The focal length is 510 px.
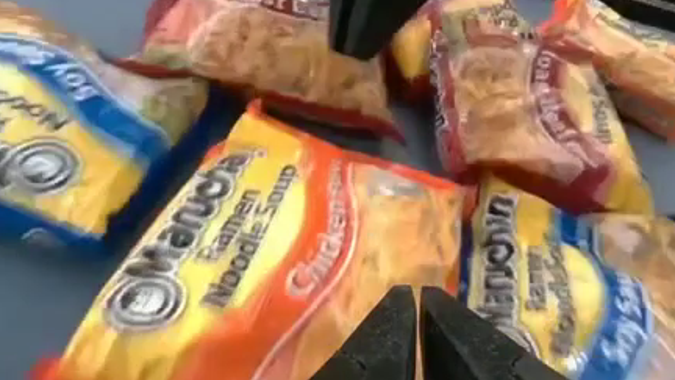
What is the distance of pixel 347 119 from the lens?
25.5 centimetres

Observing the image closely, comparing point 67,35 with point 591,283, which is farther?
point 67,35

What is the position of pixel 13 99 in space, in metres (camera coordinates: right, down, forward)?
(-0.115, -0.032, 0.189)

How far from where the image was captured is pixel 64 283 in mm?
184

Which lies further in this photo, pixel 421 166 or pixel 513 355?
pixel 421 166

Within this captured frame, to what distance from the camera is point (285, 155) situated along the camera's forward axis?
8.01 inches

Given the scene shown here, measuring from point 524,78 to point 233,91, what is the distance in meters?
0.151

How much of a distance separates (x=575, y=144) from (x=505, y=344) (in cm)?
19.3

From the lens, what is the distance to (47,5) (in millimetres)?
308

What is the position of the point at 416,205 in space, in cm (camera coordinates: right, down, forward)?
(3.1, 0.6, 19.8)

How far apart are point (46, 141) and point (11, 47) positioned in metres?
0.052

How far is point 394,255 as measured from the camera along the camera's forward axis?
0.579ft

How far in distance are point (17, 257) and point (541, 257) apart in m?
0.198

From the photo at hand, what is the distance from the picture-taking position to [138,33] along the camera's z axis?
12.02 inches

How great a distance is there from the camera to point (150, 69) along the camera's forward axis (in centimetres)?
23.8

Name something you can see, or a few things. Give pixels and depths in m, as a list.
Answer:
- orange packet (277, 265): 0.163 m

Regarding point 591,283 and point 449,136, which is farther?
point 449,136

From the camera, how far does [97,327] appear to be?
5.63 inches
